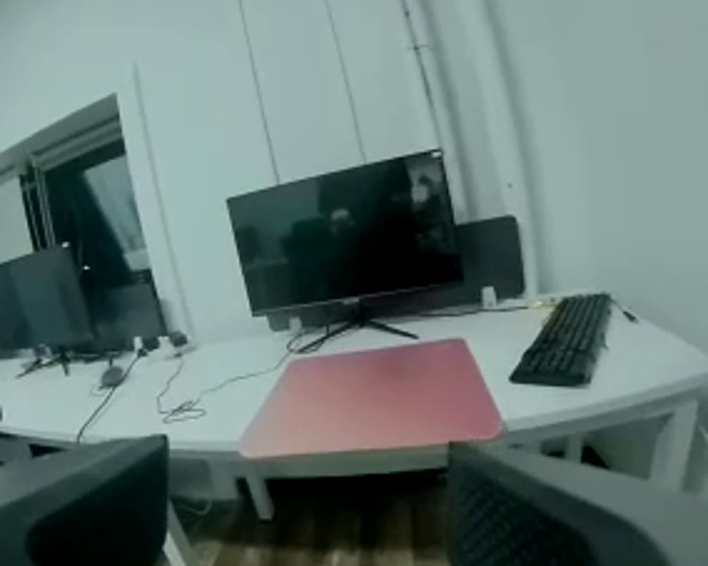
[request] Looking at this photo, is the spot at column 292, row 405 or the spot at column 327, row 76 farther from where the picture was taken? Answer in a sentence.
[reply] I'd go with the spot at column 327, row 76.
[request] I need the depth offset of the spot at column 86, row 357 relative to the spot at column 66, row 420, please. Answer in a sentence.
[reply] That's about 54.4 cm.
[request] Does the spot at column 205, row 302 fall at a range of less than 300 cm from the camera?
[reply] yep
